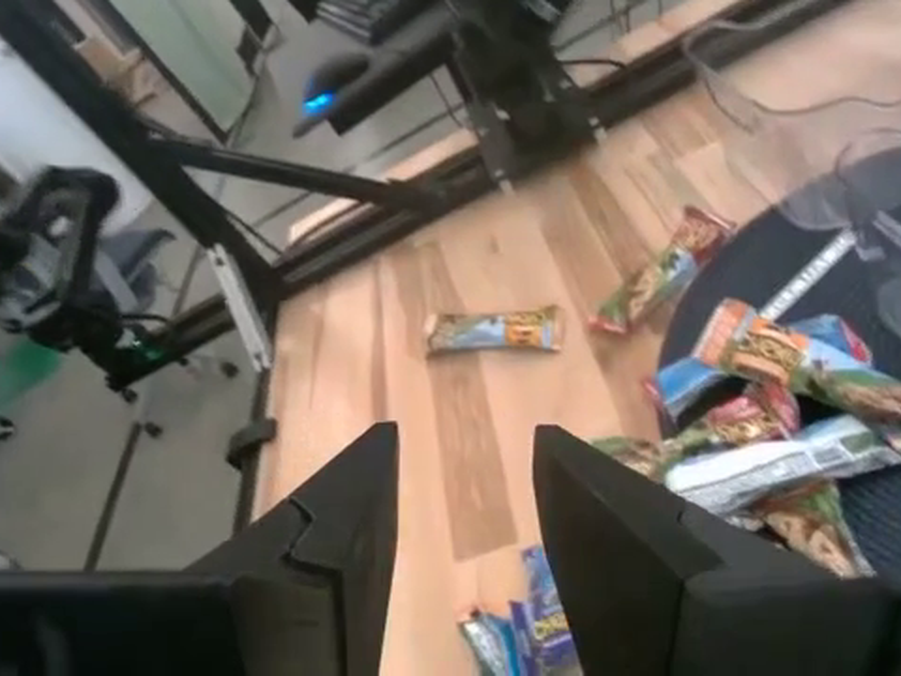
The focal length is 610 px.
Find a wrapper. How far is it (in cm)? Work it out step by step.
Pixel: (704, 231)
Endpoints: (610, 332), (712, 217)
Apparent span = sqrt((712 - 610)^2 + (332 - 217)^2) = 154 px
True span: about 11.8 cm
Distance from the camera = focal length * true span / apparent span = 610 * 11.8 / 154 = 46.7 cm
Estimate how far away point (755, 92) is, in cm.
55.1
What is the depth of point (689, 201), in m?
0.51
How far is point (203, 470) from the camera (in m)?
2.09
